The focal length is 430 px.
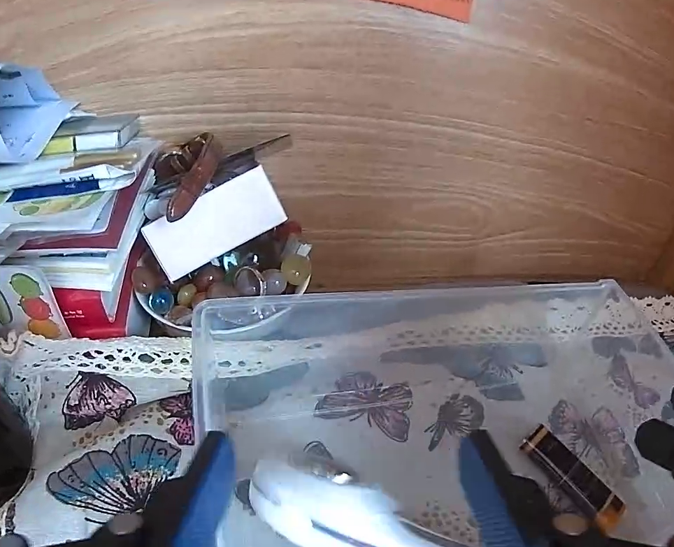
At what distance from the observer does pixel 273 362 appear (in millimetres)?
238

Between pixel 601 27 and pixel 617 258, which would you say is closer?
pixel 601 27

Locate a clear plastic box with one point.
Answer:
(592, 290)

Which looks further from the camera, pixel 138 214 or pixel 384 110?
pixel 384 110

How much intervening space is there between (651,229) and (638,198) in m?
0.055

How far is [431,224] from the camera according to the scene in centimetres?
33.6

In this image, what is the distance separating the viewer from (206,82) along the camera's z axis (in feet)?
0.785

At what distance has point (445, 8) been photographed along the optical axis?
231 millimetres

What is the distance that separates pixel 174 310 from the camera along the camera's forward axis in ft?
0.729

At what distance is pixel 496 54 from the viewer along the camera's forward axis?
25.5cm

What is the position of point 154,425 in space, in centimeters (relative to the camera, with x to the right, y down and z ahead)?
(-9.6, 7.7, 20.0)

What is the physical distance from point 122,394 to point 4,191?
121 millimetres

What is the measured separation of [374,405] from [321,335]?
0.166 ft

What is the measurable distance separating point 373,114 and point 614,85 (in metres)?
0.206

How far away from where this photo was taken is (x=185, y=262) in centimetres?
22.0

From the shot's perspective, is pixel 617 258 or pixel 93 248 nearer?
pixel 93 248

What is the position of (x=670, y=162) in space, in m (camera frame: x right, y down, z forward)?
(0.328, -0.124, 0.323)

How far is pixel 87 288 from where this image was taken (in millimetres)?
183
